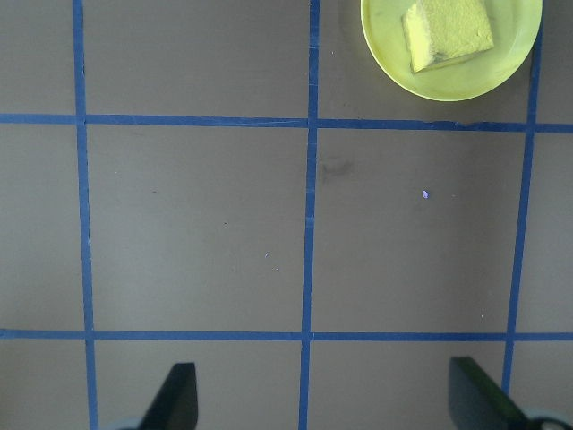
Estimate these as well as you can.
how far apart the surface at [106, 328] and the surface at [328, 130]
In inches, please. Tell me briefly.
Looks like 13 inches.
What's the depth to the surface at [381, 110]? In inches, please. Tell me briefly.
Depth: 18 inches.
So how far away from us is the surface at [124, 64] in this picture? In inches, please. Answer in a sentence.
It's about 17 inches away.
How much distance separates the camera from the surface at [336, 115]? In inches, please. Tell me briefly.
About 18 inches from the camera.
